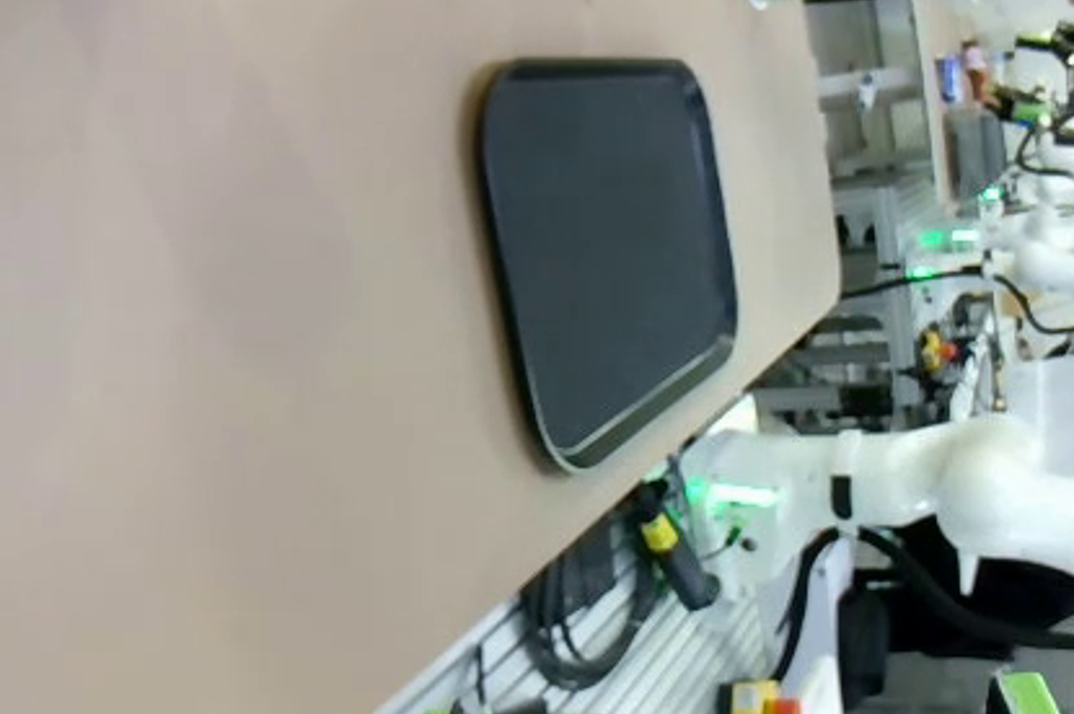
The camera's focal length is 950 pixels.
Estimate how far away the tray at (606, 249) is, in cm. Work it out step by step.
True span ~ 26.3 cm
Edge pixels: (578, 61), (641, 428)
Span in pixels = sqrt((641 - 578)**2 + (428 - 61)**2) = 372 px
Depth = focal length * true span / span in pixels = 950 * 26.3 / 372 = 67.2 cm
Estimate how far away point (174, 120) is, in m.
0.338
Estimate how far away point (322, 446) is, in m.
0.414
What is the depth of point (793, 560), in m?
1.238
